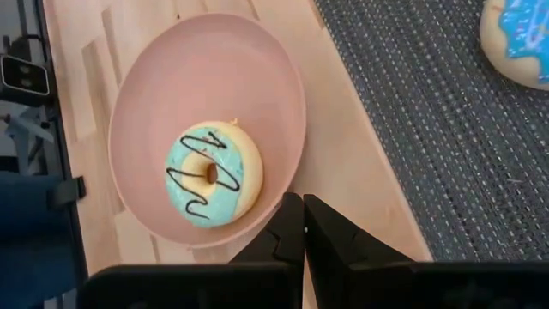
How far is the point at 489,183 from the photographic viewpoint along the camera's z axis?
17.0 centimetres

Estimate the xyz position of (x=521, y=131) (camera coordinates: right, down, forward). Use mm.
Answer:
(148, -16, 166)

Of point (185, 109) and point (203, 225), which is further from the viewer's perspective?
point (185, 109)

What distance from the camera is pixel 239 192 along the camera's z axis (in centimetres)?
19.9

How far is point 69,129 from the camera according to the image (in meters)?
0.332

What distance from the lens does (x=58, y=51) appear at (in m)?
0.358

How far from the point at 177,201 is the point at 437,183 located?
0.185 m

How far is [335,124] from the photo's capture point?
0.690ft

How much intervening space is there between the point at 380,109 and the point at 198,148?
0.445ft

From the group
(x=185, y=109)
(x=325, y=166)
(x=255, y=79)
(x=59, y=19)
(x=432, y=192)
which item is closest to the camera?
(x=432, y=192)

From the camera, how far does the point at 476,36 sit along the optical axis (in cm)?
18.0

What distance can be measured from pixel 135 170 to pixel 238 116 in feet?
0.371

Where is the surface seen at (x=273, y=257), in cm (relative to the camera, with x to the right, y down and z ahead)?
(0.0, 2.2, 6.1)

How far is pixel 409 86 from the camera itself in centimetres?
19.3

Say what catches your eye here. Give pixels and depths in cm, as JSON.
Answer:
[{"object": "donut", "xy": [213, 174], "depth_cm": 21.9}, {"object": "pink plate", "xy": [250, 95], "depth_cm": 23.5}]

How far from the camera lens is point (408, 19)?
19.8cm

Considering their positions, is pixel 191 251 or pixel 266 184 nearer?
pixel 266 184

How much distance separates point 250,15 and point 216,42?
39 mm
